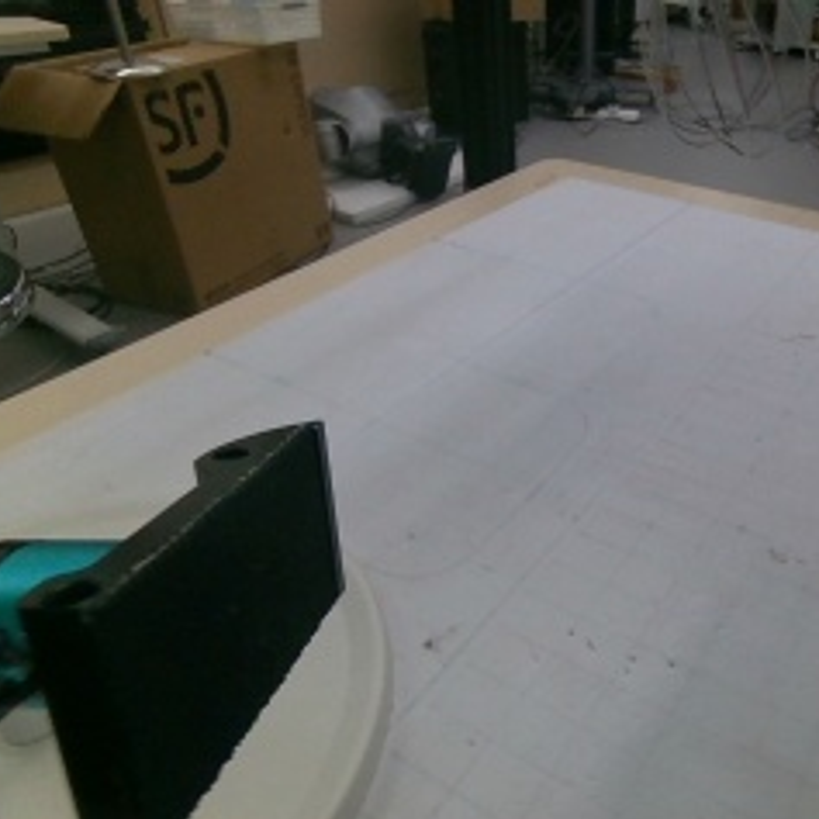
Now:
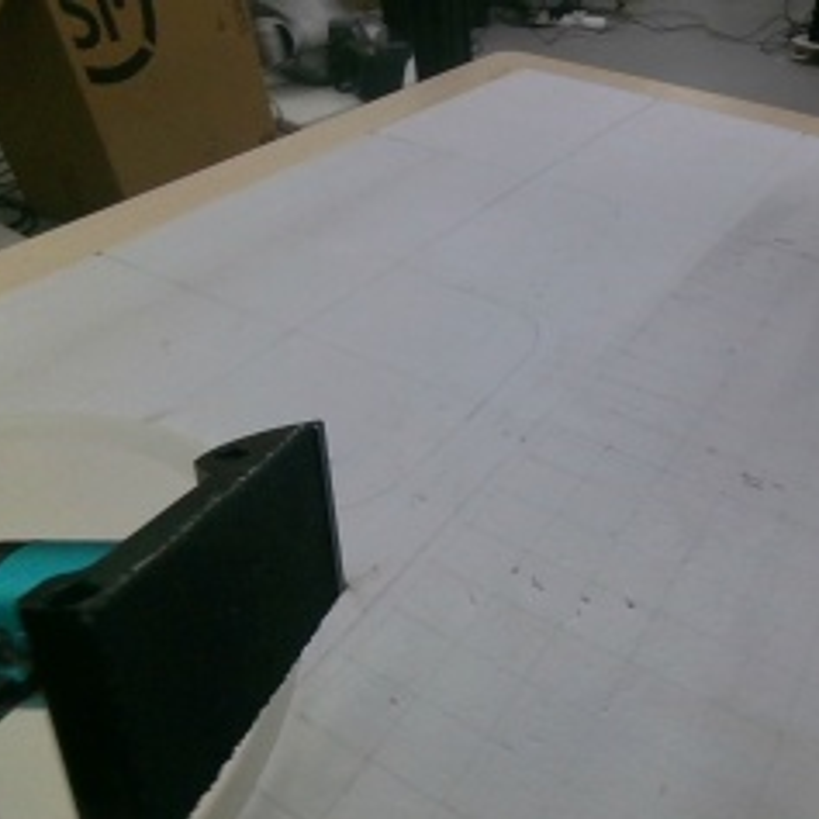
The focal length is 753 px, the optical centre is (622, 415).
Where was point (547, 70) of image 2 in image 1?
[590, 178]
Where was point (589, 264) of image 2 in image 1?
[630, 359]
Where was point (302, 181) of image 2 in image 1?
[377, 285]
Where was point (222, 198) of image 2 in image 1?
[309, 302]
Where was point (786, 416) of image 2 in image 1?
[807, 498]
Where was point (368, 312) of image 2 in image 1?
[438, 404]
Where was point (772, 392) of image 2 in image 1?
[795, 476]
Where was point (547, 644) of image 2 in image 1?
[600, 697]
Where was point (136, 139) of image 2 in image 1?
[206, 232]
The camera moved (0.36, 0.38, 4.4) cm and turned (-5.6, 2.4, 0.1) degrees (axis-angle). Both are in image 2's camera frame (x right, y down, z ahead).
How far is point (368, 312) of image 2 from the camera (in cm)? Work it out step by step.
Match in image 1: (438, 404)
Lens distortion: small
With the camera's turn undone = (438, 404) rotated by (5.6, -2.4, -0.1) degrees = (403, 330)
Disparity in x = 403 - 368 = 35 px
Pixels from centre = 403 - 622 = -219 px
Depth = (focal length * move right - pixels from centre * move ahead) / disparity = (753 * 0.36 - (-219) * 4.4) / 35 = (271.08 - (-963.6)) / 35 = 1234.68 / 35 = 35.3 cm
